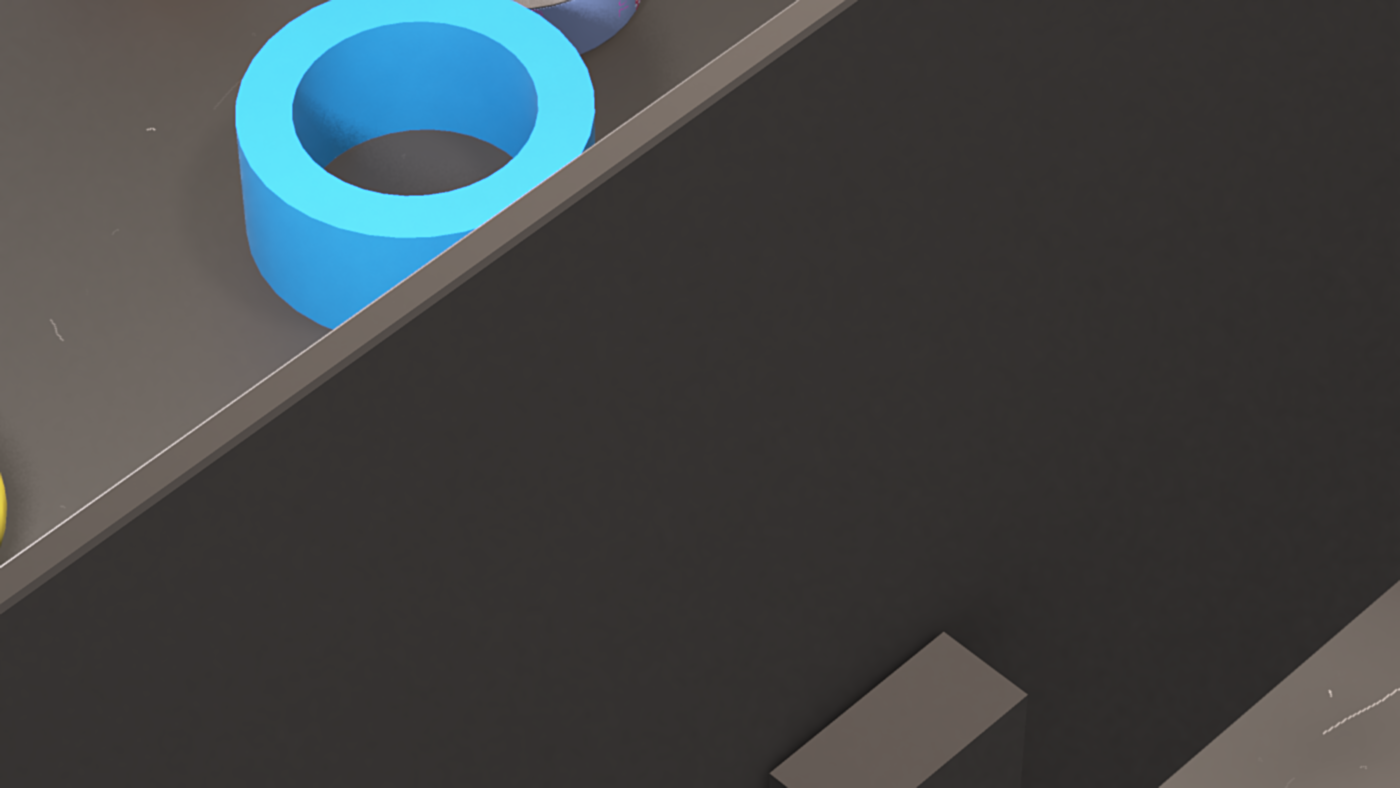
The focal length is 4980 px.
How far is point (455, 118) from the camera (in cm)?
158.7
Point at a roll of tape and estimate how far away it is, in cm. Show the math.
Position in the image: (385, 89)
Endpoints: (246, 222), (538, 15)
Span in the image = √((538 − 246)² + (222 − 15)²) = 358 px
Real span ≈ 11.3 cm
Depth = focal length × real span / span in the image = 4980 × 11.3 / 358 = 157.2 cm
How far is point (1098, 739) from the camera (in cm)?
119.9
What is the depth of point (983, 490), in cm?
107.6
